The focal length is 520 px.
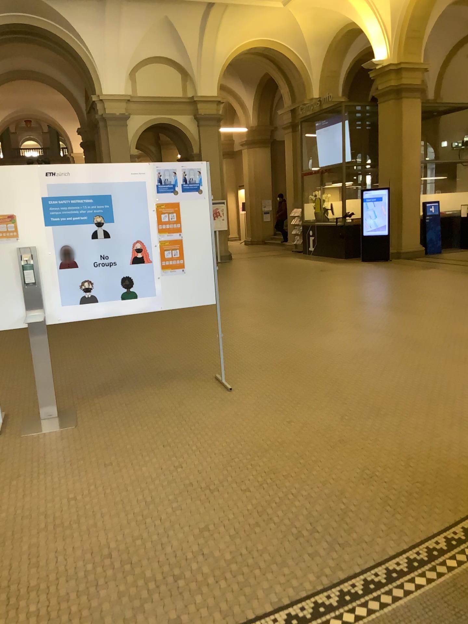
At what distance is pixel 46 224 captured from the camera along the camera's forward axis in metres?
3.89

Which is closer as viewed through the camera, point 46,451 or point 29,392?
point 46,451

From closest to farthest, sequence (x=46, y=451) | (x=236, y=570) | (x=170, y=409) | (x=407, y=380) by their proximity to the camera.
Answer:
(x=236, y=570)
(x=46, y=451)
(x=170, y=409)
(x=407, y=380)

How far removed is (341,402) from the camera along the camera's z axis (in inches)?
157

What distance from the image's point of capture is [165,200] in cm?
421

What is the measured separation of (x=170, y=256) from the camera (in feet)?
14.1

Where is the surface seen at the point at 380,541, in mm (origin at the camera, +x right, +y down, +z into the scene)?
(666, 1067, 2344)

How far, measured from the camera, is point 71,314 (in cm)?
400

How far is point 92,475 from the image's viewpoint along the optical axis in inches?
122

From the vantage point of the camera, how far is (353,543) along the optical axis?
234 centimetres

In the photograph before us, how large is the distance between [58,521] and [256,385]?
7.04 feet

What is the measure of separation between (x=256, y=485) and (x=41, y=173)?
267cm

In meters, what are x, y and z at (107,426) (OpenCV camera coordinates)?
(-0.92, 0.89, 3.80)

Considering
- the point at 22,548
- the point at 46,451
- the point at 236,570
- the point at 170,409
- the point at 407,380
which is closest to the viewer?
the point at 236,570

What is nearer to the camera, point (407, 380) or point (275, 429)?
point (275, 429)

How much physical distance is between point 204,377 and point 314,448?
162 centimetres

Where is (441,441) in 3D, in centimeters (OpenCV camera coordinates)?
(131, 86, 326)

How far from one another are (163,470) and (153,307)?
4.98 ft

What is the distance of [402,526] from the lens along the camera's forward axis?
2.44m

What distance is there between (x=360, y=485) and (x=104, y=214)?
2.69 metres

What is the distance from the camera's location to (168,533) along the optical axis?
8.16 feet

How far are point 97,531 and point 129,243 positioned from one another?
228 cm

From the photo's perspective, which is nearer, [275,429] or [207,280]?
[275,429]
